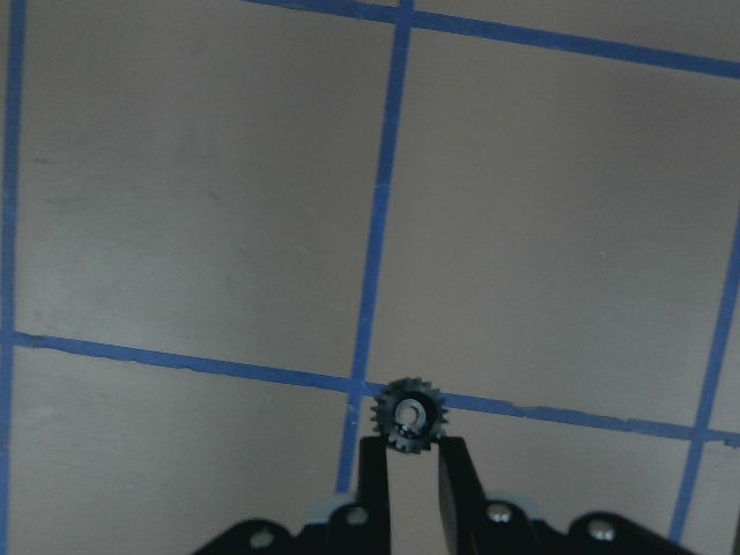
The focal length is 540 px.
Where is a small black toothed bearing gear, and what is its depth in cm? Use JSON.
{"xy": [409, 409], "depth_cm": 16.3}
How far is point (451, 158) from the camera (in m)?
0.343
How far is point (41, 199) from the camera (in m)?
0.348
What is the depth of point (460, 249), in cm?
35.2
